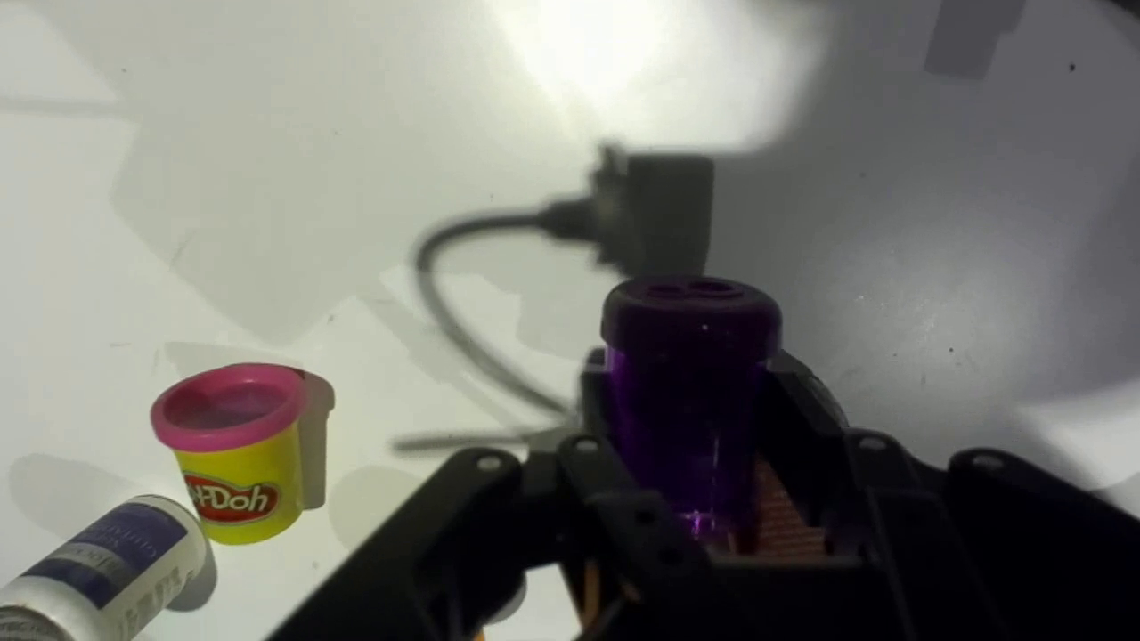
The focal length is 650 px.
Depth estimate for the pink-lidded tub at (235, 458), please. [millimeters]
228

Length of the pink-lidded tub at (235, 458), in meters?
0.067

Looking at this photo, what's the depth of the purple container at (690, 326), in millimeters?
150

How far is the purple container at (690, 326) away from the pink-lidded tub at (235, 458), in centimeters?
17.1

